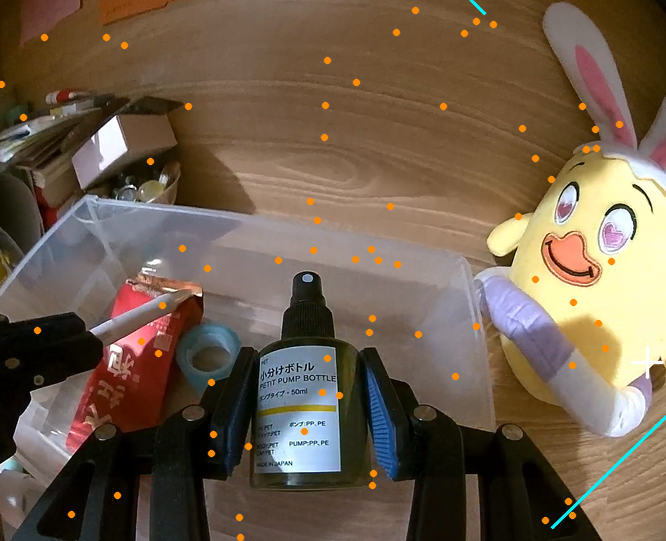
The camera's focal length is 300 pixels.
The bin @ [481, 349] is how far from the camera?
Looks like 115 mm.
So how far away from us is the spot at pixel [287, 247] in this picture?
The depth is 163 mm.
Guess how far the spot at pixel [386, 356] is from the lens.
Depth: 191 mm.
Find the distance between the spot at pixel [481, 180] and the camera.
219 mm or so.
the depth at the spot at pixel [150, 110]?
Approximately 191 mm.
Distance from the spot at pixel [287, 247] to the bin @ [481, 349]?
My estimate is 112 mm.
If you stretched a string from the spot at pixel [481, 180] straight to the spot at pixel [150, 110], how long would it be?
Around 281 mm.
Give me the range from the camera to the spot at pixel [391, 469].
66 mm or so.
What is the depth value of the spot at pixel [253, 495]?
Roughly 119 mm.
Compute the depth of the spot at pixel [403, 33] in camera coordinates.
I'd say 156 mm.
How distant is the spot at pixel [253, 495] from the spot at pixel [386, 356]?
Just about 119 mm.
